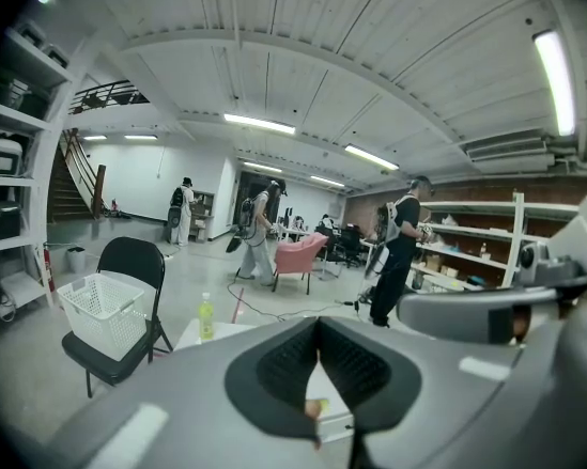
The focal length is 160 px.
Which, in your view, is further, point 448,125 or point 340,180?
point 340,180

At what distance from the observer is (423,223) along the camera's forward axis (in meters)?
2.500

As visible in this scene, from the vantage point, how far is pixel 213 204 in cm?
409.8

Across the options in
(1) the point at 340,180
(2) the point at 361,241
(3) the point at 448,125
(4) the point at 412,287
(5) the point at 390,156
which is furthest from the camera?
(1) the point at 340,180

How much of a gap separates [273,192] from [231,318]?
1.665 metres

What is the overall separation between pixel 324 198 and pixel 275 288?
3.984 metres

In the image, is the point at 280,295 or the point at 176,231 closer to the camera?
the point at 280,295

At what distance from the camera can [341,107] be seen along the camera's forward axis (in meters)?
2.049

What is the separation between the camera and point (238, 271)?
2381 mm

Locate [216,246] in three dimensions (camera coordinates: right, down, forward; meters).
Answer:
(-1.917, 0.286, 3.878)

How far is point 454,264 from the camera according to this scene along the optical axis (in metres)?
1.971

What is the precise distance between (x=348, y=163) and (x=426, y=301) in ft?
15.905

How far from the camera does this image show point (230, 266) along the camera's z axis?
2743 millimetres

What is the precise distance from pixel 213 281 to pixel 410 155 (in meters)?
4.257

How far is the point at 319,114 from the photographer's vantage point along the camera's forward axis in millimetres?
2374

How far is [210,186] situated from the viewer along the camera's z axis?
4077 millimetres

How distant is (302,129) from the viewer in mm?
2971

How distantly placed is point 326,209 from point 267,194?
3.599 meters

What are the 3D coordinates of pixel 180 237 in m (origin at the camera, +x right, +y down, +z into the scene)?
(-2.483, 0.063, 3.223)

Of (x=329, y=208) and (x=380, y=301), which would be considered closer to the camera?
(x=380, y=301)

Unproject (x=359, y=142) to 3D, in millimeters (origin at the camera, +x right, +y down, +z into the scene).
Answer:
(1329, -1932, 2901)

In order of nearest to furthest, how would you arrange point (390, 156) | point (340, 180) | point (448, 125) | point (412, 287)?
1. point (448, 125)
2. point (412, 287)
3. point (390, 156)
4. point (340, 180)

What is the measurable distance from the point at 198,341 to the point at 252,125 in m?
3.329
